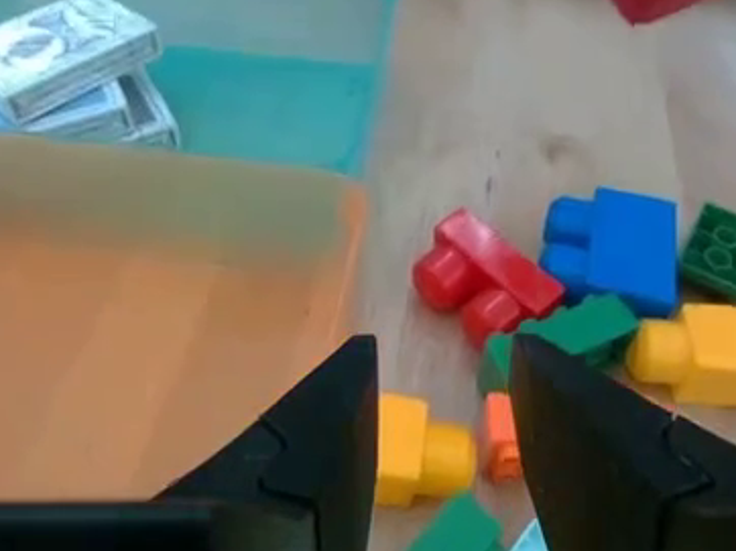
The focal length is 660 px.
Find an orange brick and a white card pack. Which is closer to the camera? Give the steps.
Orange brick: at (503, 468), depth ≈ 24.3 cm
White card pack: at (37, 59), depth ≈ 33.8 cm
Comparison: 24.3 < 33.8
Closer: orange brick
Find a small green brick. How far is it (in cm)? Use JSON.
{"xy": [724, 245], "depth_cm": 31.0}
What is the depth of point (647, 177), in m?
0.37
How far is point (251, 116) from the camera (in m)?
0.40
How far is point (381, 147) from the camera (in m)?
0.39
